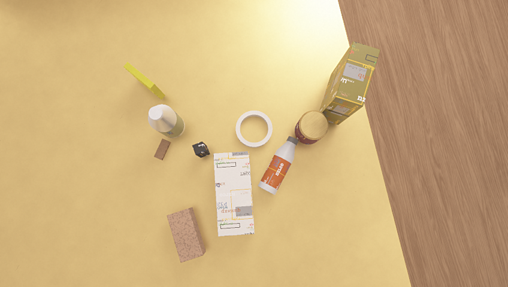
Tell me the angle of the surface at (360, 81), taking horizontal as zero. ~0°
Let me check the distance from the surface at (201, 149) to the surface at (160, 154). ~148 millimetres
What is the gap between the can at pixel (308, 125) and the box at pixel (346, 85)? ~7 millimetres
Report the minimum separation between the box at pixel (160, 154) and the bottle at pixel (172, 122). ~9 millimetres
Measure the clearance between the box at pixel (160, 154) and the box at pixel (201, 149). ~74 millimetres
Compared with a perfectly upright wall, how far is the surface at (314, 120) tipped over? ~90°
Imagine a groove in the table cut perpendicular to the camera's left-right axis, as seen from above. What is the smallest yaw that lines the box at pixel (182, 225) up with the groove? ~18°
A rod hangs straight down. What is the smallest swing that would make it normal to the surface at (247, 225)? ~0°
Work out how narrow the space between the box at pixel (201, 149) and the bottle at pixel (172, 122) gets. ~59 millimetres
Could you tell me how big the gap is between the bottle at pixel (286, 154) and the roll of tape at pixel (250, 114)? ~34 millimetres
